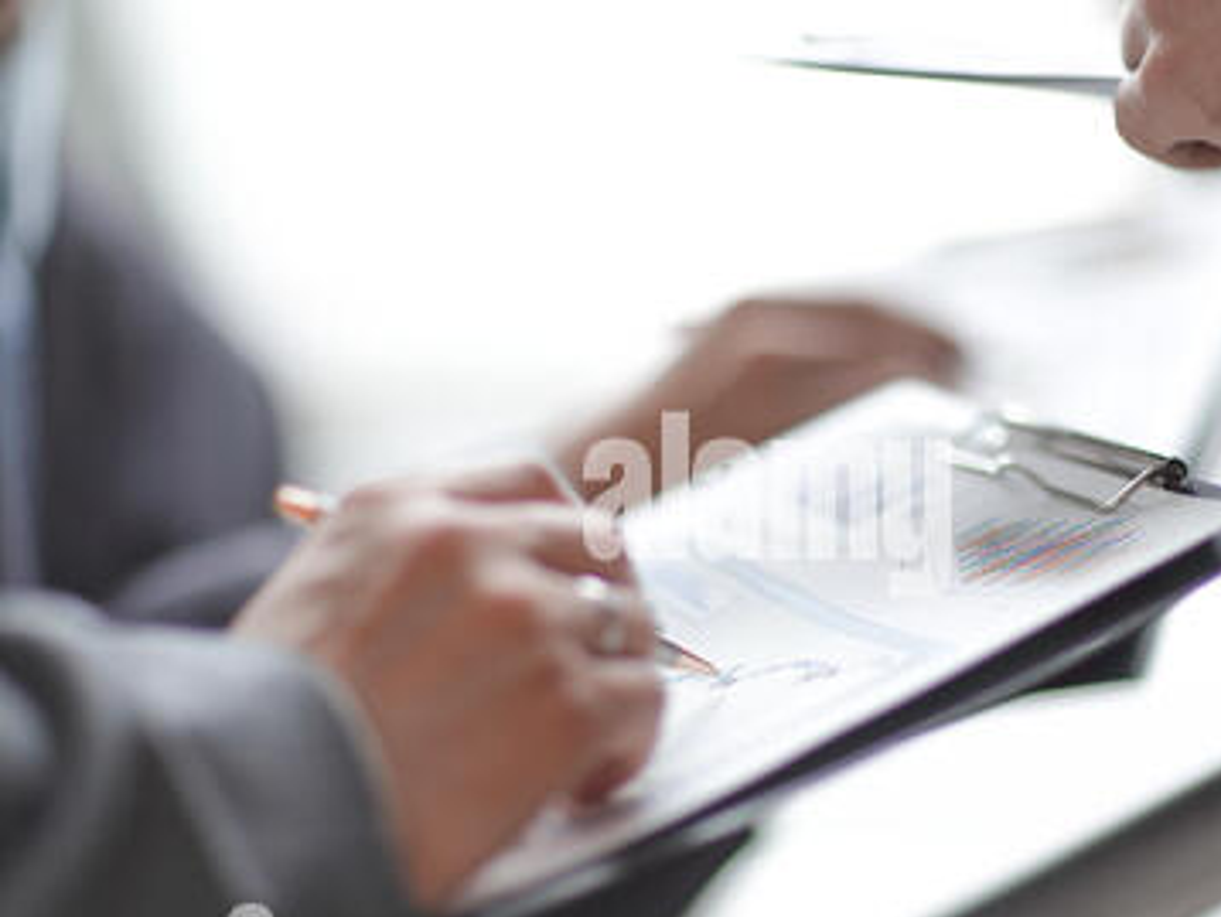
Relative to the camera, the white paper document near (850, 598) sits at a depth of 732 millimetres.
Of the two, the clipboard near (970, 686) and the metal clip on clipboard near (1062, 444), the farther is the metal clip on clipboard.
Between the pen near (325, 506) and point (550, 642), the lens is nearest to point (550, 642).
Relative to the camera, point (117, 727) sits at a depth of 610 millimetres.
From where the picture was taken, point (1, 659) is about 631 millimetres away.
